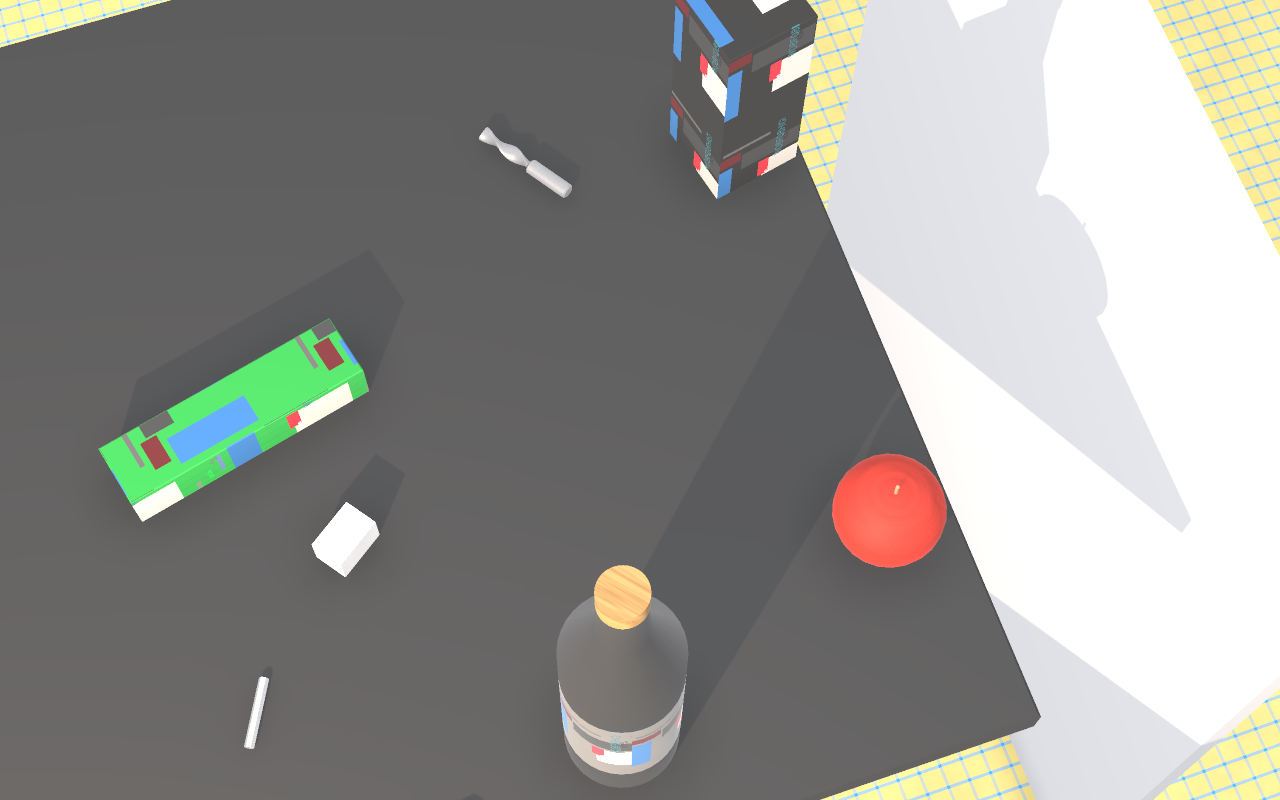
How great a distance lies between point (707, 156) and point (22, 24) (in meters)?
1.41

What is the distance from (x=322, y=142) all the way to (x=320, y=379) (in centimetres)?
21.1

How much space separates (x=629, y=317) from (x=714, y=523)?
166 millimetres

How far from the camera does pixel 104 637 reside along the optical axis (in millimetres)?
1387

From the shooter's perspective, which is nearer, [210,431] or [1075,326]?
[210,431]

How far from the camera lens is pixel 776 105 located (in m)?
1.44

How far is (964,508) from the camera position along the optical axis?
2.16m

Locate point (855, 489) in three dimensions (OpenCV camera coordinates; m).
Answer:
(0.142, 0.059, 1.367)

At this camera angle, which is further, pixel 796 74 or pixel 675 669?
pixel 796 74

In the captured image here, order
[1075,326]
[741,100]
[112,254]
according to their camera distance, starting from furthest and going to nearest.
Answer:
[1075,326], [112,254], [741,100]

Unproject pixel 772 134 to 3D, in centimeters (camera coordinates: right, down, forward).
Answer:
(9.4, -18.9, 147.7)

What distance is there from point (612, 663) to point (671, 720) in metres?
0.11

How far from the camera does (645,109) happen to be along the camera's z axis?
5.078 feet

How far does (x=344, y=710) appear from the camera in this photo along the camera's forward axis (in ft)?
4.49

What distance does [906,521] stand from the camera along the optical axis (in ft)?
4.44

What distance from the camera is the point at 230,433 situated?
1.40 metres

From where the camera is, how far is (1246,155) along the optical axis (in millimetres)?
2544
